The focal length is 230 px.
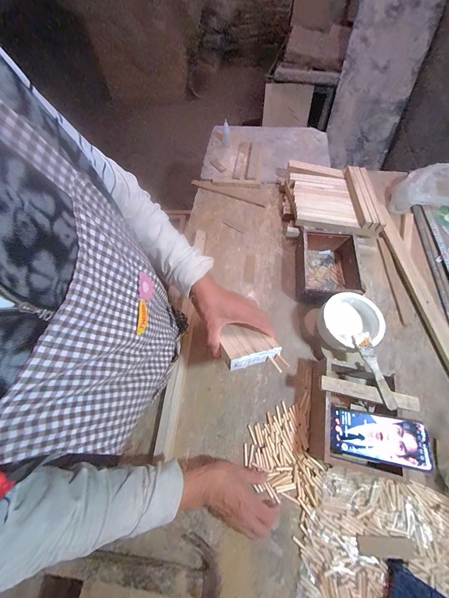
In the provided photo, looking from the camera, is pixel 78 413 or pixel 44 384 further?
pixel 78 413

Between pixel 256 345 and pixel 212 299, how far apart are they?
11.2cm

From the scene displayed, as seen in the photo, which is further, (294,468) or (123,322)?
(294,468)

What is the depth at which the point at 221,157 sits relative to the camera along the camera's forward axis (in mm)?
929

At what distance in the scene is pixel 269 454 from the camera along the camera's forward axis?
47.2cm

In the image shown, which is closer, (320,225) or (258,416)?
(258,416)

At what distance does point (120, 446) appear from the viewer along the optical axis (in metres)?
0.273

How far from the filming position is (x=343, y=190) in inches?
27.72

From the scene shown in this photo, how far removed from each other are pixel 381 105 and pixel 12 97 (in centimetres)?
196.2

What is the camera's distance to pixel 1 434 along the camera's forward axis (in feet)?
0.567

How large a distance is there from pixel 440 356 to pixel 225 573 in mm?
652

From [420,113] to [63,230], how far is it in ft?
6.182

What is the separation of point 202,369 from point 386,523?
437 mm

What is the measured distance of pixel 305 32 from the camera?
1.601 meters

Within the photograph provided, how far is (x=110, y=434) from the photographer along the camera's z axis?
25.7 cm

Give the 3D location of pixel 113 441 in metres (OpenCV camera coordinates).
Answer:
(-0.126, 0.162, 0.260)

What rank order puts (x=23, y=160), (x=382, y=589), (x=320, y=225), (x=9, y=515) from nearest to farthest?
(x=23, y=160) → (x=9, y=515) → (x=382, y=589) → (x=320, y=225)

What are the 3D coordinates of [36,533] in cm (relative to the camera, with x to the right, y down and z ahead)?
(-20.0, 24.9, 24.4)

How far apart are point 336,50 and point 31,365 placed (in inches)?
88.49

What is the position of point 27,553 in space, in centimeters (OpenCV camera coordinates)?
(-21.1, 27.2, 24.5)

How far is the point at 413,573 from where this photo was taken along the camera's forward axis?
1.246 feet

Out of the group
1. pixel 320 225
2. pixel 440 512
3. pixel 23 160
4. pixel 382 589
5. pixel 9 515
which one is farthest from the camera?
pixel 320 225

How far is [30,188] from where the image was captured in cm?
18.0
